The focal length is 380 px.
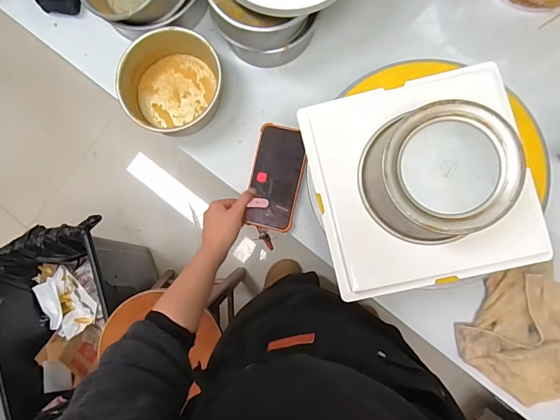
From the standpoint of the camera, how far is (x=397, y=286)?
498 mm

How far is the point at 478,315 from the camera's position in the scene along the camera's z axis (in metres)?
0.616

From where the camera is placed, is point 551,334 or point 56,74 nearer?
point 551,334

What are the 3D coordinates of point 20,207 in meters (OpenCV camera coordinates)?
(-1.039, -0.010, 1.422)

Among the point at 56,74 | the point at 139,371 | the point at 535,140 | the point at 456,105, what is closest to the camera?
the point at 139,371

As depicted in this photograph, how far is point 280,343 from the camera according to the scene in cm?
46.9

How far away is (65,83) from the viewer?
55.75 inches

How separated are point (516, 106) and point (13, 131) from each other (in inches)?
66.74

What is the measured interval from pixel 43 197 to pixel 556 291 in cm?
159.9

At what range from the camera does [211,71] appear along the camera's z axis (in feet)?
2.087

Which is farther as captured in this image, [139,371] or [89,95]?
[89,95]

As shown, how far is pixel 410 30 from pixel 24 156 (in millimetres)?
1472

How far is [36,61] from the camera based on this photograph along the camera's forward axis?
4.633 feet

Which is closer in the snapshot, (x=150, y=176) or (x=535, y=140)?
(x=535, y=140)

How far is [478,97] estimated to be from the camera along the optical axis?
1.707 feet

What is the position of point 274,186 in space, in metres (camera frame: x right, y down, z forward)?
(-0.012, -0.038, 0.619)

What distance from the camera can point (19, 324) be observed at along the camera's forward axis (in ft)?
3.176

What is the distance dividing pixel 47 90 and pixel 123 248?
0.788m

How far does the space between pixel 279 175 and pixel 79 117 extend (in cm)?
119.2

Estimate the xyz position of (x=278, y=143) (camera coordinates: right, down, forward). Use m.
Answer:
(-0.006, -0.106, 0.621)

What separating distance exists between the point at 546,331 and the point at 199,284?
51.6 cm

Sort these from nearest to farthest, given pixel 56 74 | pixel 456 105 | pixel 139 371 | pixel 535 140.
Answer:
pixel 139 371 < pixel 456 105 < pixel 535 140 < pixel 56 74

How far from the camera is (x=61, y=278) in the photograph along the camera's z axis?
41.01 inches
